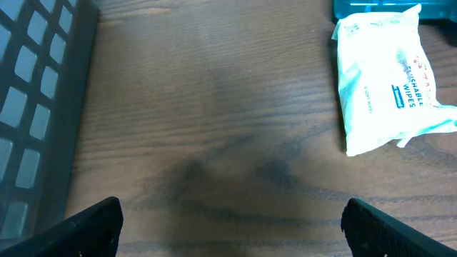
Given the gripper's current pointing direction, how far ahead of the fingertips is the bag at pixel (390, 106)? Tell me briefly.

0.077 metres forward.

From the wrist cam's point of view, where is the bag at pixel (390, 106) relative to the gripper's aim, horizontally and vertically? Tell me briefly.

About 0.111 metres right and 0.017 metres up.

